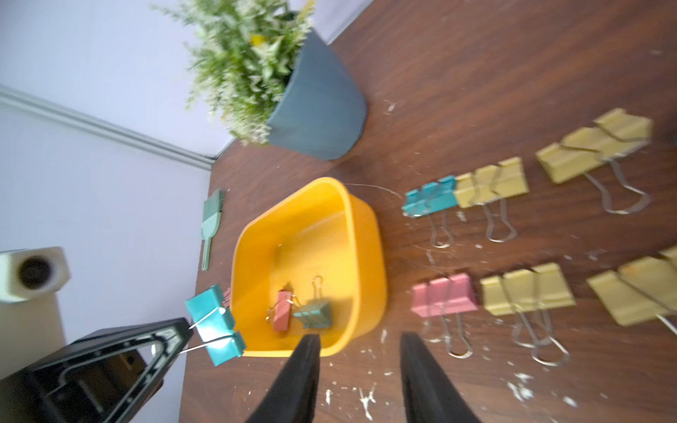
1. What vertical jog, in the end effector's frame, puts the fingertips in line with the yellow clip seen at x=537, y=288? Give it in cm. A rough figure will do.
3 cm down
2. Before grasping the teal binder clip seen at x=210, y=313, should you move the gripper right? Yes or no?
no
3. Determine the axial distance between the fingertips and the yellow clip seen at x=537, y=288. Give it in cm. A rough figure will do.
7 cm
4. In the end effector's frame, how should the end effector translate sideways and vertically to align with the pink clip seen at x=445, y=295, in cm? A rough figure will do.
8 cm right, then 6 cm down
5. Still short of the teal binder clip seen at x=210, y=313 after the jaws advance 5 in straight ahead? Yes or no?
no
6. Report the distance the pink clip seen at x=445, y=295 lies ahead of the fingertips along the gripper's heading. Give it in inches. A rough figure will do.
4 in
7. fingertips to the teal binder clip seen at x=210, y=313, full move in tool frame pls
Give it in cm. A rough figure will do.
10 cm left, then 5 cm down, then 6 cm forward
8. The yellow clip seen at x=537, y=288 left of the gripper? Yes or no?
no
